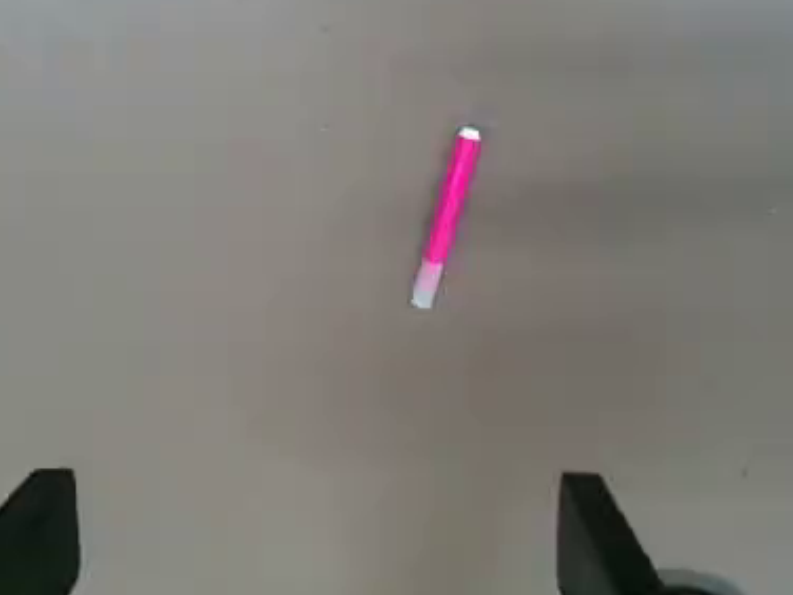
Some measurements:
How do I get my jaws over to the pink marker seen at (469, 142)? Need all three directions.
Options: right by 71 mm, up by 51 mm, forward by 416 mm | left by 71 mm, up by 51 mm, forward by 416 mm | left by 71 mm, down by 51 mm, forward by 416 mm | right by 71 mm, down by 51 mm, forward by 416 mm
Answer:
right by 71 mm, up by 51 mm, forward by 416 mm
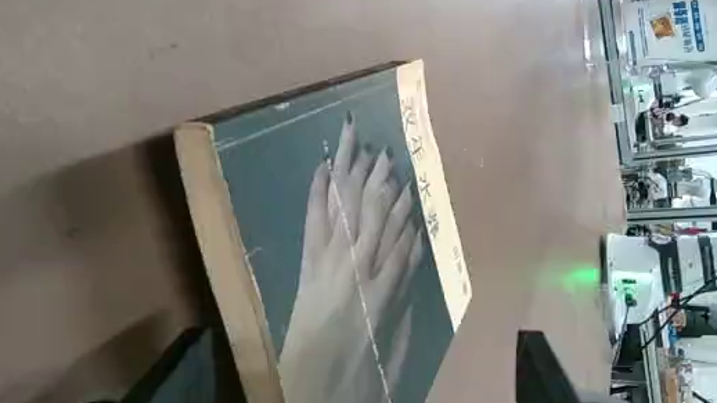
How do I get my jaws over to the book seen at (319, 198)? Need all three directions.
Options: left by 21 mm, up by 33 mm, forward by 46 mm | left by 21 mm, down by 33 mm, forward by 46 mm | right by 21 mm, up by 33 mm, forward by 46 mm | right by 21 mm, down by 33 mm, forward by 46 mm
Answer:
left by 21 mm, up by 33 mm, forward by 46 mm
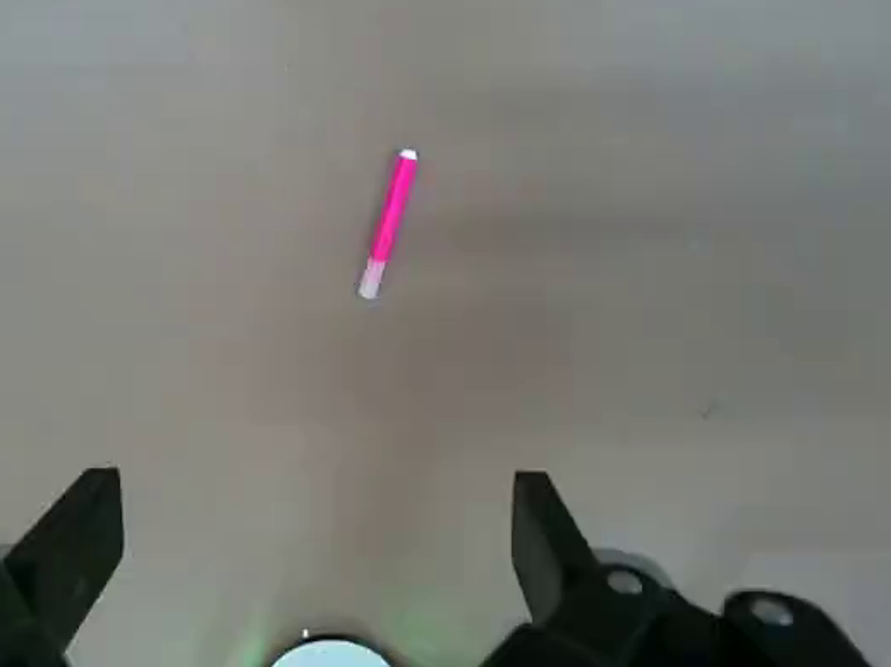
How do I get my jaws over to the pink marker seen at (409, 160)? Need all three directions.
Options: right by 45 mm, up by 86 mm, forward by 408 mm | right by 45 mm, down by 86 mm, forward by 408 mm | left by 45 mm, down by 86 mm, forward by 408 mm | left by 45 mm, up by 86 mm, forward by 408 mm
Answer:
right by 45 mm, up by 86 mm, forward by 408 mm
